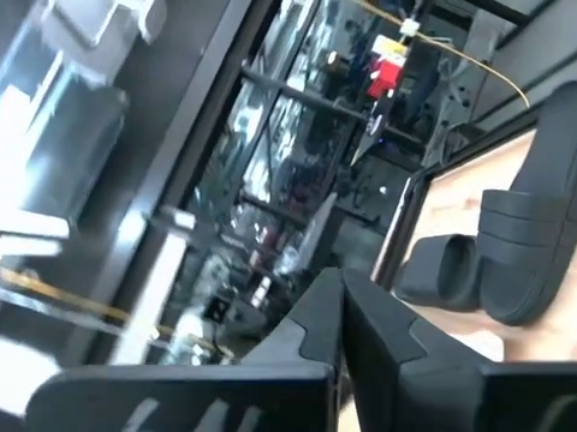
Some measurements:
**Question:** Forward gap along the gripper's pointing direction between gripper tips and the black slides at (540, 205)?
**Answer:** 219 mm or so.

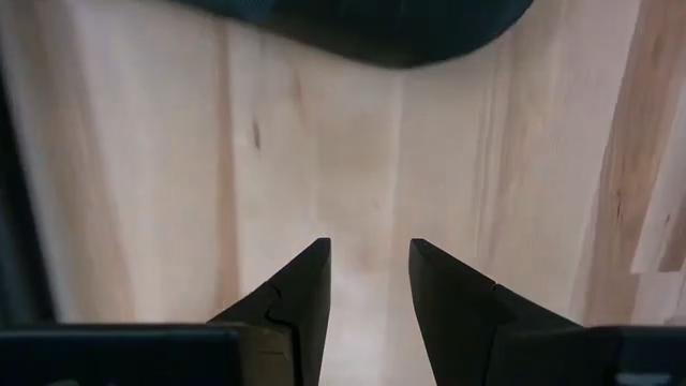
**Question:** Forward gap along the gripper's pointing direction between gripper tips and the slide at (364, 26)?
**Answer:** 48 mm or so.

